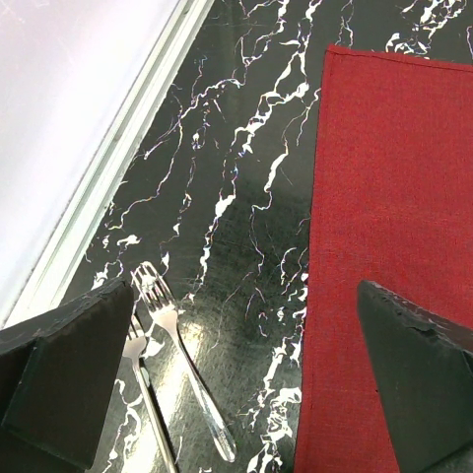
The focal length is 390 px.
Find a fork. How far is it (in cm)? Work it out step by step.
Pixel: (157, 296)
Edges: (141, 264), (236, 454)
Size in pixels = √((236 − 141)² + (454 − 264)²) = 212 px
Real size ≈ 19.7 cm
Depth = focal length × real size ÷ size in pixels = 390 × 19.7 ÷ 212 = 36.2 cm
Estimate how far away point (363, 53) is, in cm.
44.2
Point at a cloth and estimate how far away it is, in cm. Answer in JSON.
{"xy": [439, 204], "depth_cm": 39.7}
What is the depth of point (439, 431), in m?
0.088
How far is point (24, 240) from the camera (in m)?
0.383
